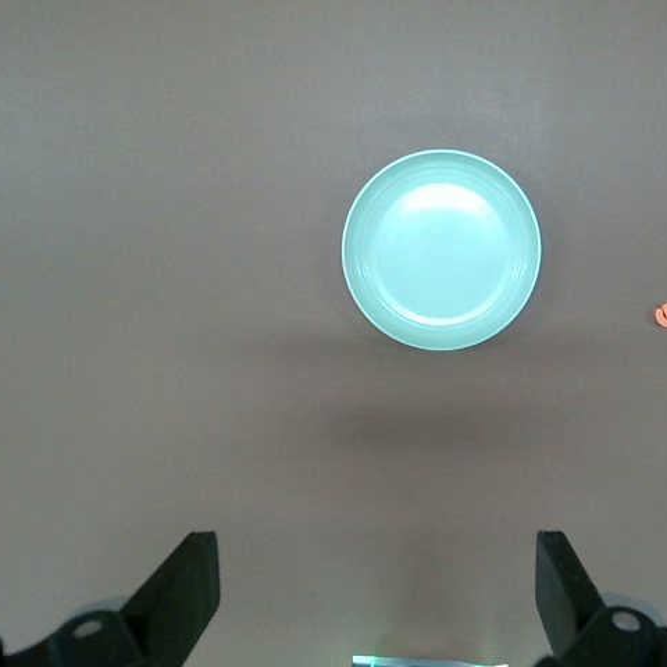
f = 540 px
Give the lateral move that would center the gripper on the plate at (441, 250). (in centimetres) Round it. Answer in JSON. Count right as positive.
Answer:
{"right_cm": 4}
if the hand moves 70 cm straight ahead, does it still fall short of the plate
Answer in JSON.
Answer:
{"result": false}
